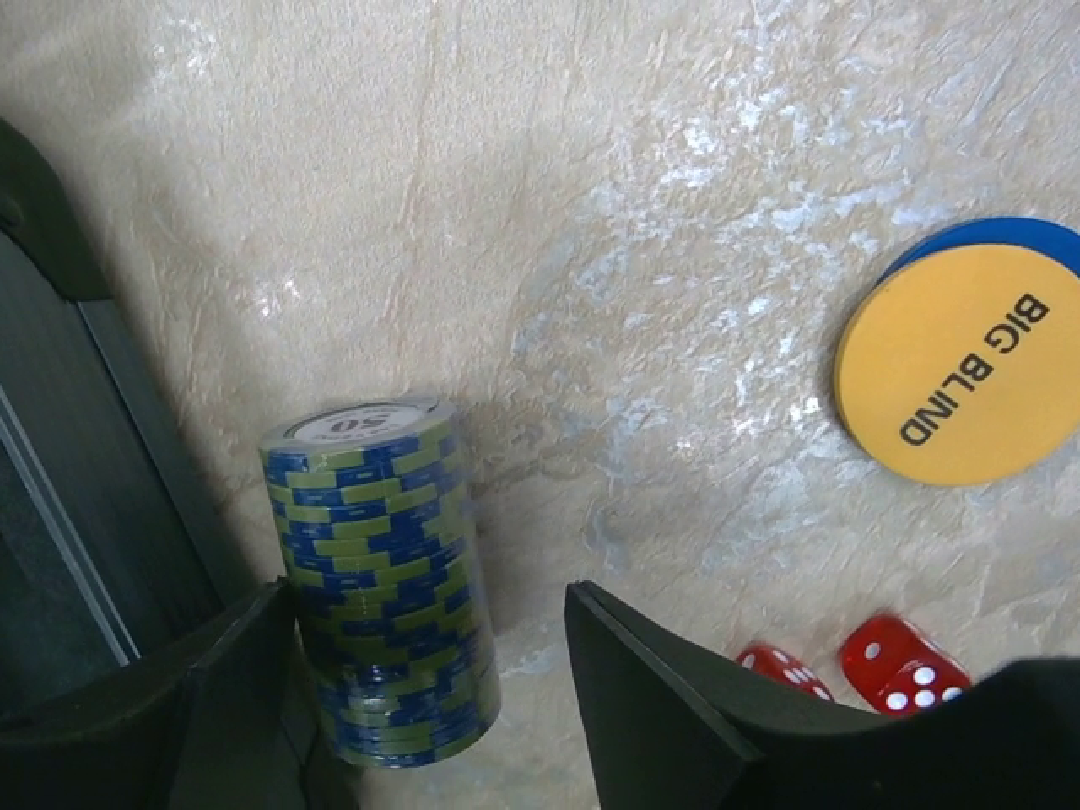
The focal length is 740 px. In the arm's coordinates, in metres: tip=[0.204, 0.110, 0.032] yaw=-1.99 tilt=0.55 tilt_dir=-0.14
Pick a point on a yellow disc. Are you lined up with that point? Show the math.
Yellow disc: at (972, 350)
Going straight down, the gripper lands at: (429, 594)
Error right in the image ≈ 0.103 m
Error up in the image ≈ 0.048 m
Image right, in the arm's axes = (cos(yaw), sin(yaw)) = (cos(-1.99), sin(-1.99)) = (-0.407, -0.913)
Image up, in the arm's axes = (-sin(yaw), cos(yaw)) = (0.913, -0.407)
Move = error right * image right + error up * image up = 0.103 * (-0.407, -0.913) + 0.048 * (0.913, -0.407) = (0.002, -0.114) m
Goal = tip + move = (0.204, 0.110) + (0.002, -0.114) = (0.206, -0.004) m
Length of the move = sqrt(0.002^2 + (-0.114)^2) = 0.114 m
Lined up (within 0.02 m)? 0.114 >= 0.02, so no
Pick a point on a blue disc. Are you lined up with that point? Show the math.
Blue disc: at (1031, 235)
Going straight down, the gripper lands at: (429, 594)
Error right in the image ≈ 0.112 m
Error up in the image ≈ 0.071 m
Image right, in the arm's axes = (cos(yaw), sin(yaw)) = (cos(-1.99), sin(-1.99)) = (-0.407, -0.913)
Image up, in the arm's axes = (-sin(yaw), cos(yaw)) = (0.913, -0.407)
Move = error right * image right + error up * image up = 0.112 * (-0.407, -0.913) + 0.071 * (0.913, -0.407) = (0.019, -0.131) m
Goal = tip + move = (0.204, 0.110) + (0.019, -0.131) = (0.223, -0.021) m
Length of the move = sqrt(0.019^2 + (-0.131)^2) = 0.132 m
Lined up (within 0.02 m)? 0.132 >= 0.02, so no
